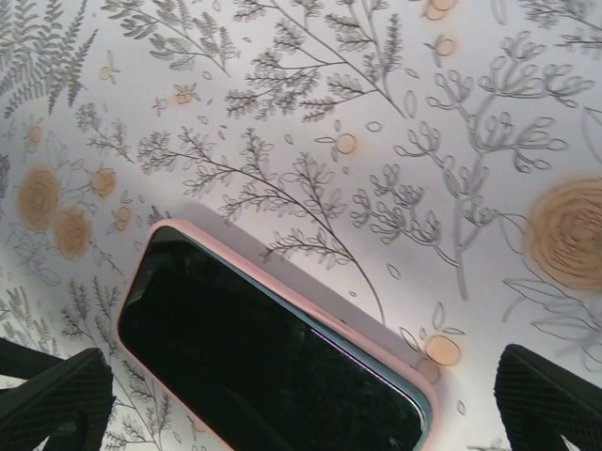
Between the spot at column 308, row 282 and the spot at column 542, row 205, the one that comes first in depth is the spot at column 542, row 205.
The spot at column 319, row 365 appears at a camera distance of 159 millimetres.
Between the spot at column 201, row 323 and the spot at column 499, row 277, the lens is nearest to the spot at column 499, row 277.
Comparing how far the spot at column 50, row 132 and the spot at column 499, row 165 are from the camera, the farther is the spot at column 50, row 132.
